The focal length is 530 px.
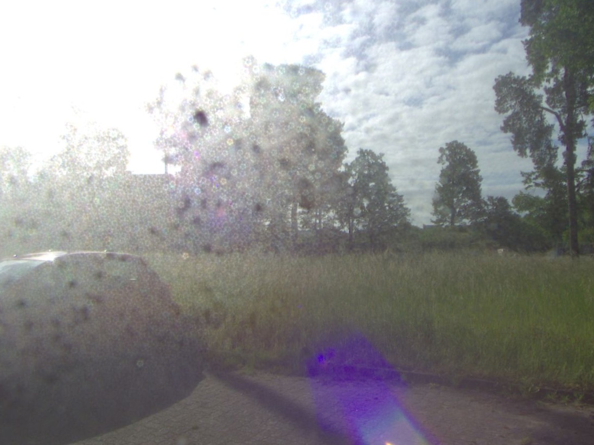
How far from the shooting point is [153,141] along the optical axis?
170ft

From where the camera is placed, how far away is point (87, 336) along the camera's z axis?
626 cm

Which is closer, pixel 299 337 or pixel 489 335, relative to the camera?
pixel 489 335

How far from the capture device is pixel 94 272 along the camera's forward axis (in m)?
6.54

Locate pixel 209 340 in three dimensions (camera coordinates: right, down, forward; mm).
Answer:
(-1305, 1675, 7751)

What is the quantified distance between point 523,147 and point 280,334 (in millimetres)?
41210

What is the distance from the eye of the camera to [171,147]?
5274 centimetres

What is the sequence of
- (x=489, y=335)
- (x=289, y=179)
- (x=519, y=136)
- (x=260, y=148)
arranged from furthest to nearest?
(x=289, y=179), (x=260, y=148), (x=519, y=136), (x=489, y=335)

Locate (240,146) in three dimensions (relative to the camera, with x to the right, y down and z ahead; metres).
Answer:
(-5.58, -7.04, 51.66)

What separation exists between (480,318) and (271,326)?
286cm

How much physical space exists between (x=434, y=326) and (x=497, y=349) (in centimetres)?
94

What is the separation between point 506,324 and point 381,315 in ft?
5.11

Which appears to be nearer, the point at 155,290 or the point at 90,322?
the point at 90,322

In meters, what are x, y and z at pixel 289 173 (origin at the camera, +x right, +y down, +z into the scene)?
(-0.90, -4.92, 56.70)

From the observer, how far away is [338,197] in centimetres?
5205

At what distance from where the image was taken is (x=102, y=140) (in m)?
68.5

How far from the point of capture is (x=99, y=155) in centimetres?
7096

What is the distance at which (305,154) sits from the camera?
5279 centimetres

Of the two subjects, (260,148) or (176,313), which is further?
(260,148)

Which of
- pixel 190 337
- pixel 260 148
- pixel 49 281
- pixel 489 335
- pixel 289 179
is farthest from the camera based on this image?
pixel 289 179

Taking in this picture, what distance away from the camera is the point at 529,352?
621cm

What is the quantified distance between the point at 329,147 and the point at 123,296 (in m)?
48.2

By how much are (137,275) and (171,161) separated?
4609 centimetres
